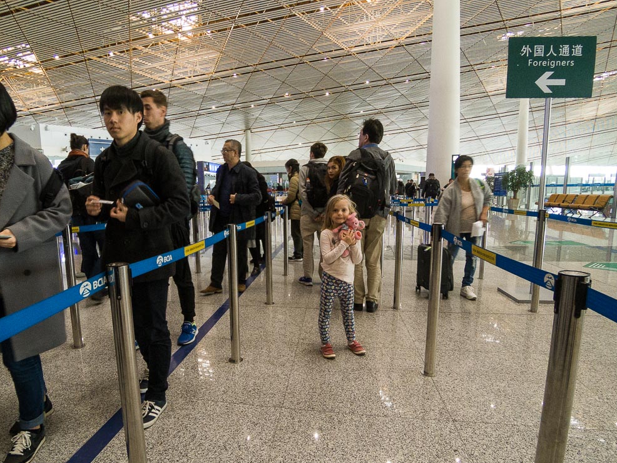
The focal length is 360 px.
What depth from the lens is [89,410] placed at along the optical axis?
7.56 ft

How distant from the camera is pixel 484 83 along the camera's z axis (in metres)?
31.0

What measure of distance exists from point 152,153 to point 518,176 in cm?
2186

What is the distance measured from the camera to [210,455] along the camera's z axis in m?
1.91

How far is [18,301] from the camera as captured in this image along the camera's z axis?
1722 mm

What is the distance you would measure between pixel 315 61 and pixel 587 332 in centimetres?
2474

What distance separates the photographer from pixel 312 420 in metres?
2.18

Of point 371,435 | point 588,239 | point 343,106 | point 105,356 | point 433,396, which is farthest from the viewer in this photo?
point 343,106

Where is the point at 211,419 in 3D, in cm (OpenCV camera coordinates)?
(-59, 114, 220)

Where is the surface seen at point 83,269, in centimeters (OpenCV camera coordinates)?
(-302, 51, 473)

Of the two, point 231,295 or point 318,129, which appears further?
point 318,129

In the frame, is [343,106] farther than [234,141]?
Yes

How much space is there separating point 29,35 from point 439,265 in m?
23.3

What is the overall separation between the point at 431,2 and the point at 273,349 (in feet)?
70.8

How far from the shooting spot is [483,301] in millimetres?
4426

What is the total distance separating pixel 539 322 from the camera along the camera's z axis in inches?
149

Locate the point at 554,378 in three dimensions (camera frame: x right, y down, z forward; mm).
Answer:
(915, 544, 1362)

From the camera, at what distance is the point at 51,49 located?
1898 cm

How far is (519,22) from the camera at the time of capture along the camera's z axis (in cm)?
2154

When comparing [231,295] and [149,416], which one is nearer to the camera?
[149,416]

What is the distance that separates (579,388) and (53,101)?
34.5 metres

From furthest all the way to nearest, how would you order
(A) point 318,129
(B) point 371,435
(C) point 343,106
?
(A) point 318,129 → (C) point 343,106 → (B) point 371,435

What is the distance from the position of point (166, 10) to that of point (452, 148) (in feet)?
49.4
